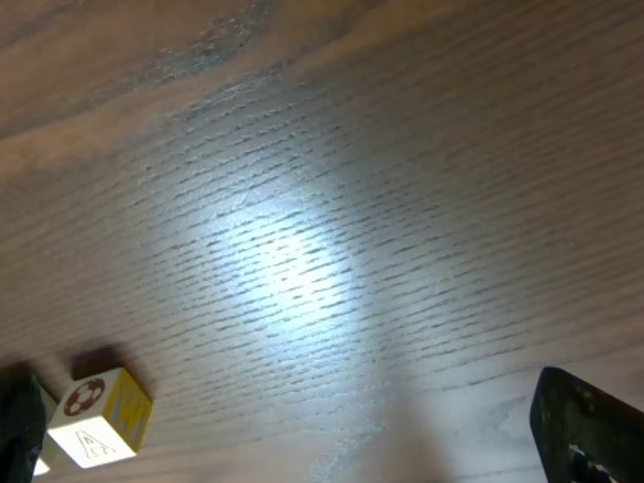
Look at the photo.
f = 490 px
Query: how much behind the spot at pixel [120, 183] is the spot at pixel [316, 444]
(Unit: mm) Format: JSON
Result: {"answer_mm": 77}
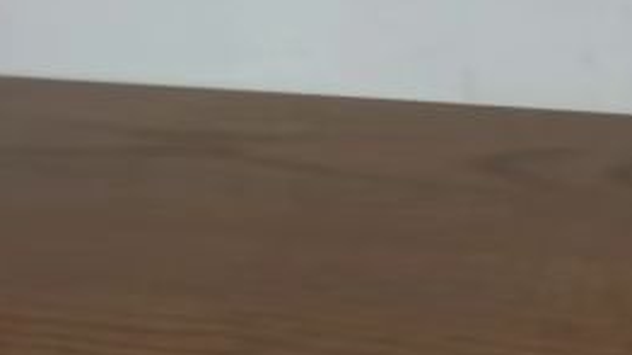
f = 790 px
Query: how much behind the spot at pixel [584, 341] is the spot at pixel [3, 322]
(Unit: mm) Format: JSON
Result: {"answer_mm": 63}
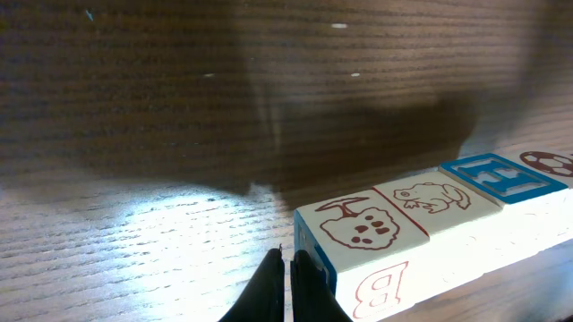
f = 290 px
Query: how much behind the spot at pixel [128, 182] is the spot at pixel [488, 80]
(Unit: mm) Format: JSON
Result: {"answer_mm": 40}
